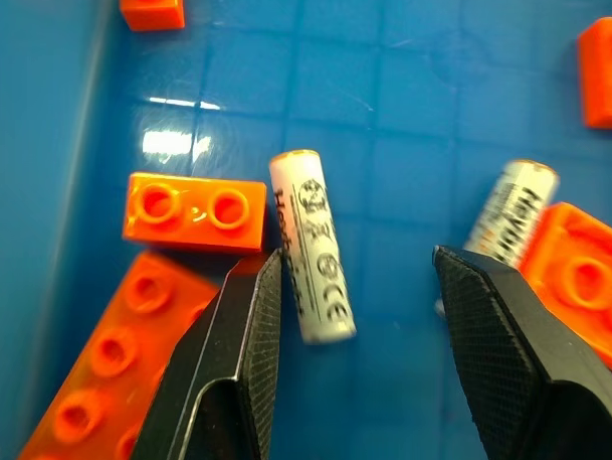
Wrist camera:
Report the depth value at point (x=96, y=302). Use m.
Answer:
That's 0.104 meters.
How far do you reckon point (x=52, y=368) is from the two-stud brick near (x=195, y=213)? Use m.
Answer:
It comes to 0.056 meters.
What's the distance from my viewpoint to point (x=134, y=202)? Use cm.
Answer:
Close to 9.1 centimeters.
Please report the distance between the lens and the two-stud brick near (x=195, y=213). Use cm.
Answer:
It's roughly 9.4 centimeters from the lens.
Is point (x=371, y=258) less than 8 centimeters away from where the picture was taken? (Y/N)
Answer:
N
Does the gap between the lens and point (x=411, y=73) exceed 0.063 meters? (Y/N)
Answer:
Y
